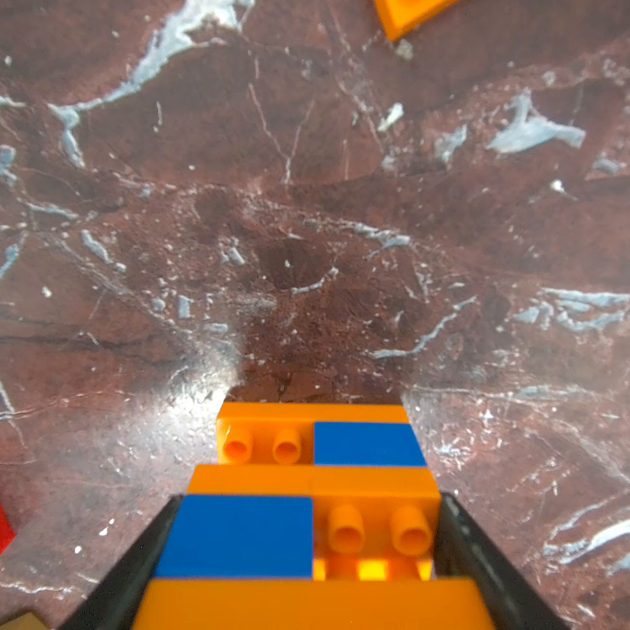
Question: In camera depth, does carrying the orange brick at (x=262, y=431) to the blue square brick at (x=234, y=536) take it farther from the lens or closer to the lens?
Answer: Closer

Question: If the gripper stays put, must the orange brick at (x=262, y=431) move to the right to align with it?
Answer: Yes

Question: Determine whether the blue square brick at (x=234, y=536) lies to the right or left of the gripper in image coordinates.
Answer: Left

